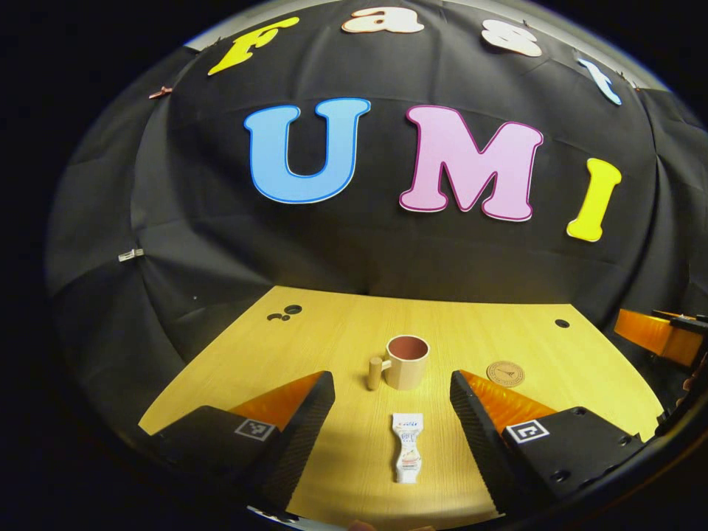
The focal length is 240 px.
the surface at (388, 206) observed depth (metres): 0.57
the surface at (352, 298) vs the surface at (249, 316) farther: surface at (352, 298)
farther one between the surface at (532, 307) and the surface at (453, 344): surface at (532, 307)
